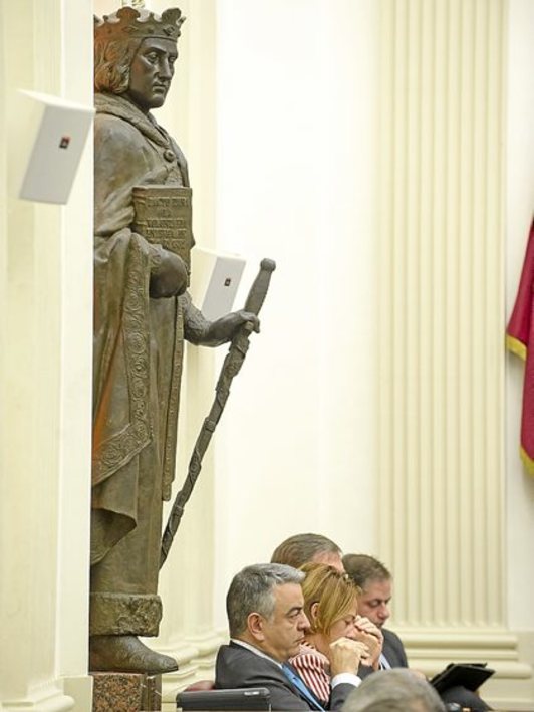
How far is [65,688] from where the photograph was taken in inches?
461

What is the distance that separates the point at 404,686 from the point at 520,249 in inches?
536

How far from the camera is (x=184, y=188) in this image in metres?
12.6

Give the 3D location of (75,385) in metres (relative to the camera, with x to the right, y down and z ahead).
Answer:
(-0.66, 0.10, 11.78)

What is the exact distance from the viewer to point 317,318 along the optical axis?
67.1 feet

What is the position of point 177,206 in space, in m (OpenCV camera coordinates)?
(-0.34, -0.56, 12.78)

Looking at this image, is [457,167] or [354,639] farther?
[457,167]

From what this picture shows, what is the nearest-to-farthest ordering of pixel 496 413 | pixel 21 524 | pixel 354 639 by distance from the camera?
pixel 21 524 < pixel 354 639 < pixel 496 413

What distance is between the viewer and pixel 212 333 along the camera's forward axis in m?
14.1

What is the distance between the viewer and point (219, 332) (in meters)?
14.1

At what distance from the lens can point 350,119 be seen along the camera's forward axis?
2062 centimetres

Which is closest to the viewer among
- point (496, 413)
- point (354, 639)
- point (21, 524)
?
point (21, 524)

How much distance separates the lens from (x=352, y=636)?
1360 cm

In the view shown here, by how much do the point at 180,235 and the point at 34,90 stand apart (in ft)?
6.06

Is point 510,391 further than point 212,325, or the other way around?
point 510,391

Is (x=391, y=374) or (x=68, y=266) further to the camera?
(x=391, y=374)

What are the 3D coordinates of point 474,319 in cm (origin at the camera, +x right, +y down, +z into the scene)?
(122, -21, 2020)

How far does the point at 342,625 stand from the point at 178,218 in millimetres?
1758

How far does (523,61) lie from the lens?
20334 millimetres

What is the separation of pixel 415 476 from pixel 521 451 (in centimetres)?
66

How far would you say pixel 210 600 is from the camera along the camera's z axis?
1771 cm

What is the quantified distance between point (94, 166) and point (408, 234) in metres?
7.85

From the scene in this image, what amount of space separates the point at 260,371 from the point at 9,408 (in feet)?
29.4
